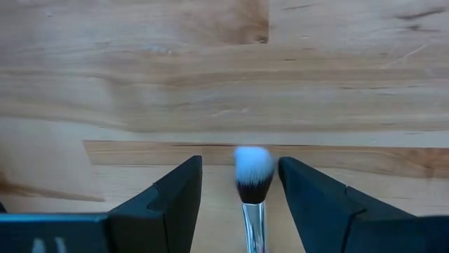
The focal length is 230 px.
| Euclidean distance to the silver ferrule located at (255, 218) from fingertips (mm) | 28 |
